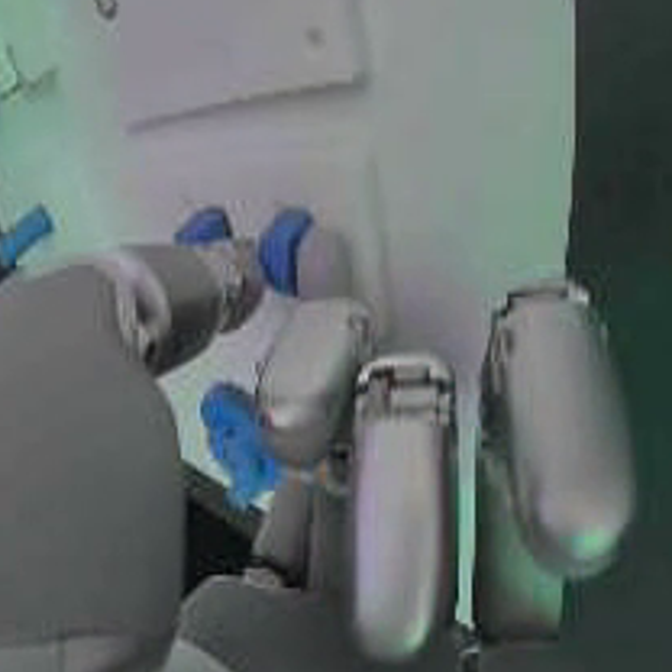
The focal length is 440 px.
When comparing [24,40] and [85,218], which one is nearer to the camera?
[24,40]

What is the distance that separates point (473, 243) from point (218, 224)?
8.5 cm

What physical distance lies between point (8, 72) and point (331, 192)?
0.162 meters

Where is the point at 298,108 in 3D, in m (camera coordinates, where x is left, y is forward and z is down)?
(0.009, 0.122, -0.053)

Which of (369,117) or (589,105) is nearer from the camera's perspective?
(589,105)

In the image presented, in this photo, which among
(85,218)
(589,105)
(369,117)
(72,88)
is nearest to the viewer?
(589,105)

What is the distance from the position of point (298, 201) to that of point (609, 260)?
8.9 cm

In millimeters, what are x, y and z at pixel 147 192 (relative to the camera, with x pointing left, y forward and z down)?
(79, 172, -50)

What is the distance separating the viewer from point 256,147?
134mm

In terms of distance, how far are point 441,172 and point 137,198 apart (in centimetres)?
13.2

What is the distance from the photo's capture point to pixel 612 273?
10.5cm

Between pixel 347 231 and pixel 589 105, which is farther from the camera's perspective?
pixel 347 231

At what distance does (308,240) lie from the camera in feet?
0.421

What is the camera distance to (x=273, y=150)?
13.1cm

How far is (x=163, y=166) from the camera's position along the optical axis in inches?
6.28

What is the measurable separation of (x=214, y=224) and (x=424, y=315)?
0.245 ft

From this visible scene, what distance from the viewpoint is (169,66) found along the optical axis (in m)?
0.126

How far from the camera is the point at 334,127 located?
0.396 ft

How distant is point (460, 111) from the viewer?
10.3cm

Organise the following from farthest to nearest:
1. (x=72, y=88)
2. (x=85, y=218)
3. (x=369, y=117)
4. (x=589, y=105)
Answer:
1. (x=85, y=218)
2. (x=72, y=88)
3. (x=369, y=117)
4. (x=589, y=105)

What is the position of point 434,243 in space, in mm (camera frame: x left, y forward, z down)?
(-29, 126, -21)

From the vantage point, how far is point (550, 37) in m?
0.084
